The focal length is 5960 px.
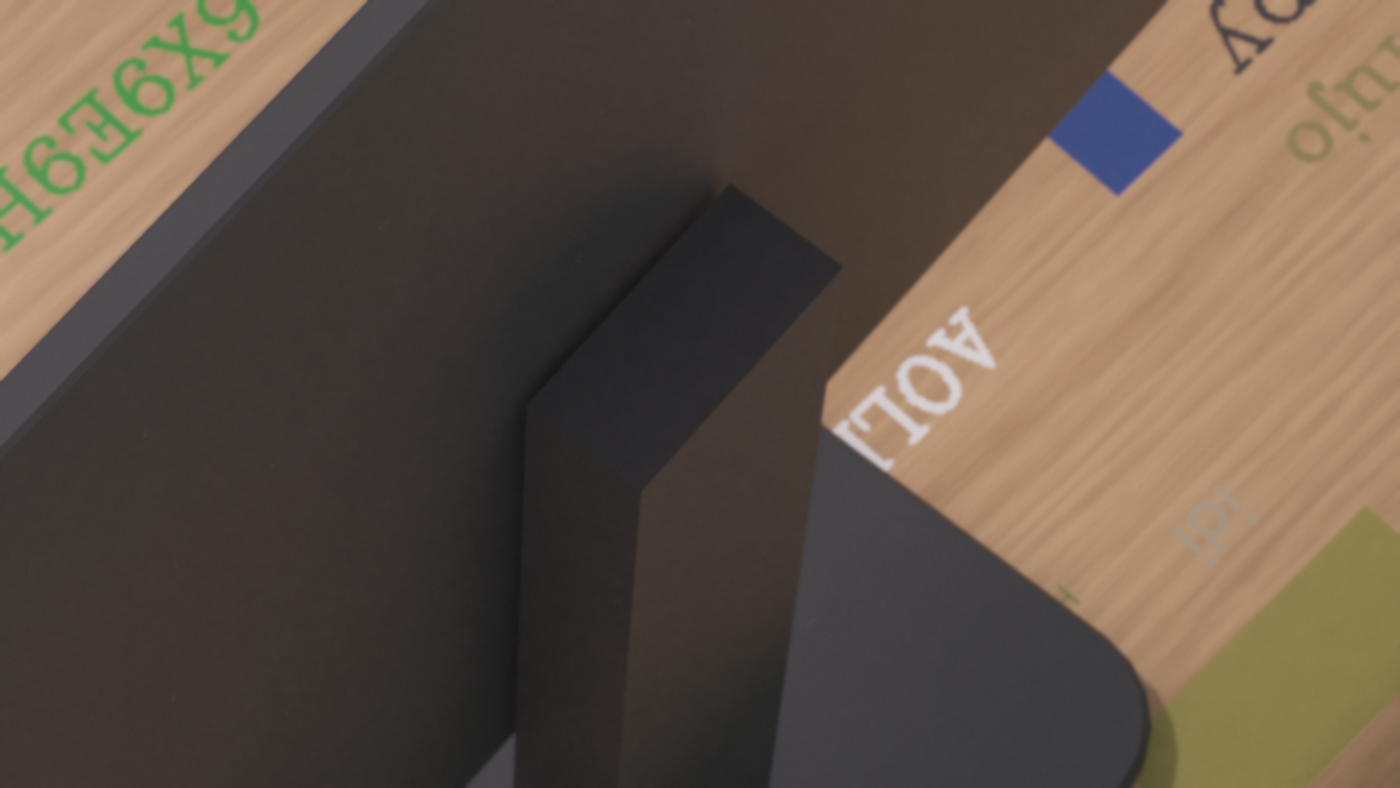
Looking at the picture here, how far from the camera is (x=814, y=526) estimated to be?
129.5 centimetres

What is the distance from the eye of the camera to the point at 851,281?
1.149m

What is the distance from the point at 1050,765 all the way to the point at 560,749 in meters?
0.175

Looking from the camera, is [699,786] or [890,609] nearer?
[699,786]

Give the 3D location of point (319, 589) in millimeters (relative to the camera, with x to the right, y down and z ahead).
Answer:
(-63, 32, 979)

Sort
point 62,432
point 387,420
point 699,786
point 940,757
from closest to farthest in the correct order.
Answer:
point 62,432, point 387,420, point 699,786, point 940,757

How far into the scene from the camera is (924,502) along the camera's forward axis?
1.300m

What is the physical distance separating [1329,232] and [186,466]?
511 millimetres

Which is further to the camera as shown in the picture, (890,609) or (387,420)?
(890,609)

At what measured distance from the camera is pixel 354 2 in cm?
135.6

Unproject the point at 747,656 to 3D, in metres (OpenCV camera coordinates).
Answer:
(0.009, 0.051, 1.149)

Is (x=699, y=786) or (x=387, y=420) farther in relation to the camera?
(x=699, y=786)

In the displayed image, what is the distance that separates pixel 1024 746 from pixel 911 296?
0.114 metres

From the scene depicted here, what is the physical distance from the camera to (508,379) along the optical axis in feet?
3.263

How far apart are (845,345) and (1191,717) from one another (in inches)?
6.27

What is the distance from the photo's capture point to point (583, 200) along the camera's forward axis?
38.03 inches

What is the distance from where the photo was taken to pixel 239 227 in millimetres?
835

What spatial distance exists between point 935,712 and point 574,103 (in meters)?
0.374

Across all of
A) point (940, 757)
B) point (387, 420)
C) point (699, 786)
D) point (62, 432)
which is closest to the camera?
point (62, 432)

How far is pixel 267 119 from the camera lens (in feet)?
2.743

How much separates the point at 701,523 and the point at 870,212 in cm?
10.1

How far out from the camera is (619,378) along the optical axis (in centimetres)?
101.0

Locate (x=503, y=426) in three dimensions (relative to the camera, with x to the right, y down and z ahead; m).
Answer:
(-0.033, 0.006, 1.010)
